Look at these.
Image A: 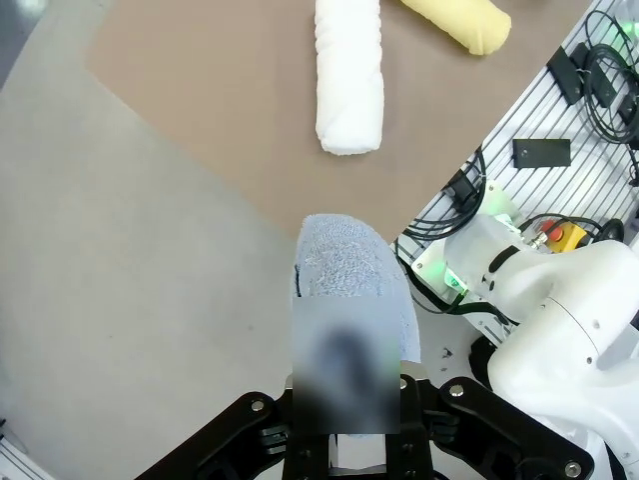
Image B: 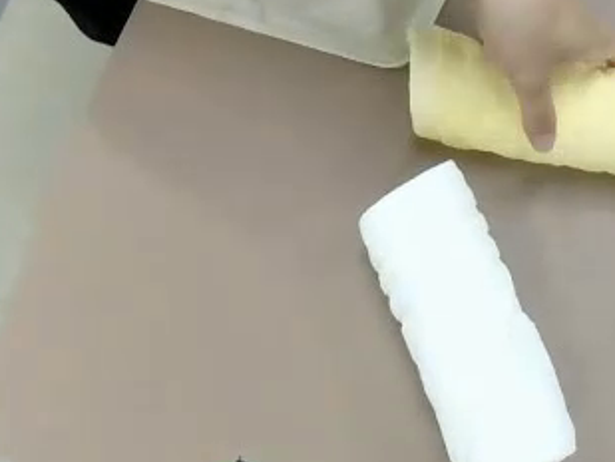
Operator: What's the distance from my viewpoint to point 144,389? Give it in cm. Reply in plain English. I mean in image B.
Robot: The camera depth at point 144,389 is 57 centimeters.
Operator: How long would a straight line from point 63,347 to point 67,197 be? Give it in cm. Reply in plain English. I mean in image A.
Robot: Straight-line distance, point 63,347 to point 67,197: 87 centimeters.
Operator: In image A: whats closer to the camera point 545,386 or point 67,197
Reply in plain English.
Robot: Measured from the camera, the closer of point 545,386 and point 67,197 is point 545,386.
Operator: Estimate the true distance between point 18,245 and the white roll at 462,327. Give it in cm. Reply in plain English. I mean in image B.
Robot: The Euclidean distance from point 18,245 to the white roll at 462,327 measures 142 centimeters.
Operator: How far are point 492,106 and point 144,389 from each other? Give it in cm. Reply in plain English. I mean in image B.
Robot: The estimated distance from point 144,389 to point 492,106 is 35 centimeters.
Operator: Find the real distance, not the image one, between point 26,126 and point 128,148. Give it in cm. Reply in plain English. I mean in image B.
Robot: The Euclidean distance from point 26,126 to point 128,148 measures 123 centimeters.
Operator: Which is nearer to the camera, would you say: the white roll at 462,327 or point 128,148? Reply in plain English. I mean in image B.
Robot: Comparing the white roll at 462,327 with point 128,148, the nearer to the camera is the white roll at 462,327.
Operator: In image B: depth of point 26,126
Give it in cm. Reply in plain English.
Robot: Measured from the camera, point 26,126 is 171 centimeters away.
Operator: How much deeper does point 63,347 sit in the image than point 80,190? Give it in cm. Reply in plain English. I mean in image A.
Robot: Depth-wise, point 63,347 exceeds point 80,190 by 25 centimeters.
